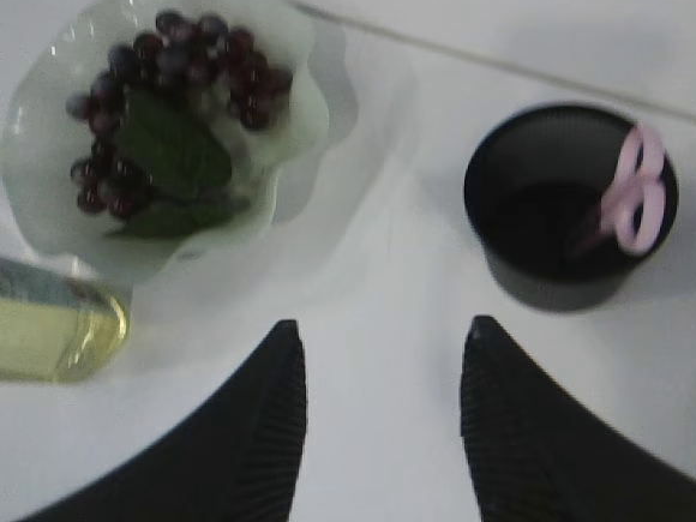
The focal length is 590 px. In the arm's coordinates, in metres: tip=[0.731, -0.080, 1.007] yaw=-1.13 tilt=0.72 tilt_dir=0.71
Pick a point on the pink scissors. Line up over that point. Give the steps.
Pink scissors: at (636, 186)
Going straight down, the gripper lands at: (462, 355)
Gap right in the picture ≈ 0.076 m
Gap up in the picture ≈ 0.059 m
Picture right, in the arm's axes = (cos(yaw), sin(yaw)) = (cos(-1.13), sin(-1.13)) = (0.427, -0.904)
Picture up, in the arm's axes = (-sin(yaw), cos(yaw)) = (0.904, 0.427)
Move = gap right * picture right + gap up * picture up = 0.076 * (0.427, -0.904) + 0.059 * (0.904, 0.427) = (0.086, -0.044) m
New position = tip + move = (0.731, -0.080) + (0.086, -0.044) = (0.817, -0.124) m
Distance to move = sqrt(0.086^2 + (-0.044)^2) = 0.097 m
Lined up already (within 0.02 m)? 0.097 >= 0.02, so no
